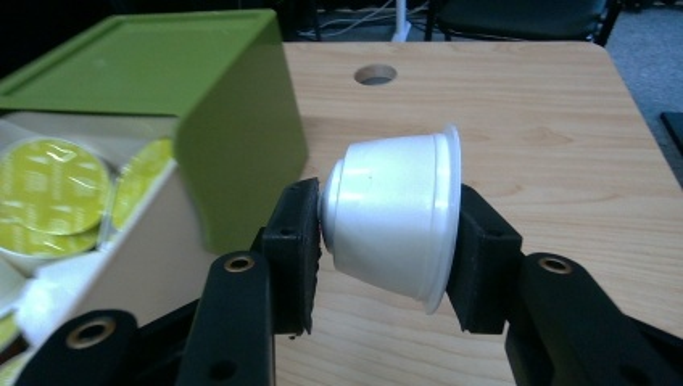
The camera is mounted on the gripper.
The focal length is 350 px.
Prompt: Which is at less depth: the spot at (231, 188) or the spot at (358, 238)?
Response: The spot at (358, 238)

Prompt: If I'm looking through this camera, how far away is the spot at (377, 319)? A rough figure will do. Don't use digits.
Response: Twenty-one centimetres

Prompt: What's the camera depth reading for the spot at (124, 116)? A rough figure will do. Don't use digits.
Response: Seventeen centimetres

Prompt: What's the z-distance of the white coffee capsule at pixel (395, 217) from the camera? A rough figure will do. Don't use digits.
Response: Eight centimetres

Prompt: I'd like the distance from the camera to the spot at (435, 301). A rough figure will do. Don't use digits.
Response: Nine centimetres

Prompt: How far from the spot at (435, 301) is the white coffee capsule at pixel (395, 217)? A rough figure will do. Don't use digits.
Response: Two centimetres

